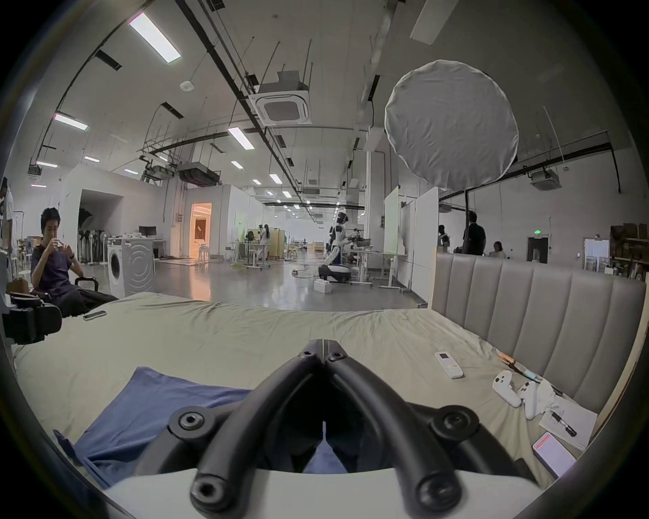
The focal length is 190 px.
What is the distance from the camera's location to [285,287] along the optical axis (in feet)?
11.83

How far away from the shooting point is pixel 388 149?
5.77 m

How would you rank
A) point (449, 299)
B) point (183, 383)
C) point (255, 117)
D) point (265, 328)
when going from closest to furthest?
point (183, 383)
point (265, 328)
point (449, 299)
point (255, 117)

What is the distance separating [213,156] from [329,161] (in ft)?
15.36

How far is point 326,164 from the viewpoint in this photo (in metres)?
7.31

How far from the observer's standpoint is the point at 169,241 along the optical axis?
5.71 m

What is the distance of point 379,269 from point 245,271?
3.85 metres

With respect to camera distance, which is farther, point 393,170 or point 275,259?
point 275,259

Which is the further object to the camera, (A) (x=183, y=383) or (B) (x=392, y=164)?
(B) (x=392, y=164)

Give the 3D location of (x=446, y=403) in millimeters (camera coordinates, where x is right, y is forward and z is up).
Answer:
(300, 320, -355)

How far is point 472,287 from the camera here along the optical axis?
69.1cm

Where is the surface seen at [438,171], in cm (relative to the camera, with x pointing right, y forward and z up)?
(73.4, 100.9, 57.0)

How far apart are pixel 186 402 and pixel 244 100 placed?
4.37 metres

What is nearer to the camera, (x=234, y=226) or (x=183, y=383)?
(x=183, y=383)

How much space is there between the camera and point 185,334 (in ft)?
1.91

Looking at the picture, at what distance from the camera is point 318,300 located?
2868 millimetres

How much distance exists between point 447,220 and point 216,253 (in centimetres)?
980.2

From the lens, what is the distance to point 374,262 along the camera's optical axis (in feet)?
18.21

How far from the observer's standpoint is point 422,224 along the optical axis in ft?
9.72

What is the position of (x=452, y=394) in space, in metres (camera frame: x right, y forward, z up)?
(0.338, 0.349, -0.354)

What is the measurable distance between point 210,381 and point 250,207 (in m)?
7.78

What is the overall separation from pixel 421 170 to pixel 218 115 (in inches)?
232.95

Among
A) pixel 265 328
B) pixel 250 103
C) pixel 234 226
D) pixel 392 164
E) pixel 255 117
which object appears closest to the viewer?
pixel 265 328
